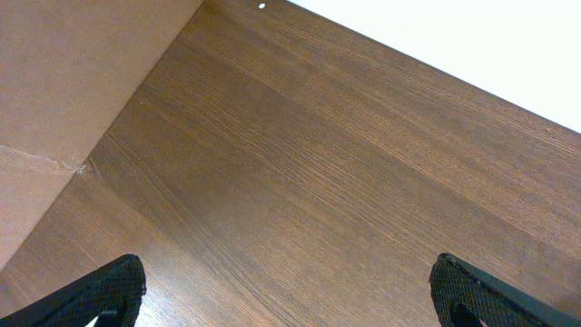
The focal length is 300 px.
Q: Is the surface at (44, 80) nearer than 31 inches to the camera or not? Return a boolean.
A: True
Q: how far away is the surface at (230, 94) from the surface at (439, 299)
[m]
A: I'd say 0.443 metres.
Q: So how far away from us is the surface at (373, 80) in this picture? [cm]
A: I'd say 44.6 centimetres.
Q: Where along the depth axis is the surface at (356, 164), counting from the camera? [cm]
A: Estimated at 42.0 centimetres.
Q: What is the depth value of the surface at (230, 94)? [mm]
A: It's roughly 480 millimetres from the lens.
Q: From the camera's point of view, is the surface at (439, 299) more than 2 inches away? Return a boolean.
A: True
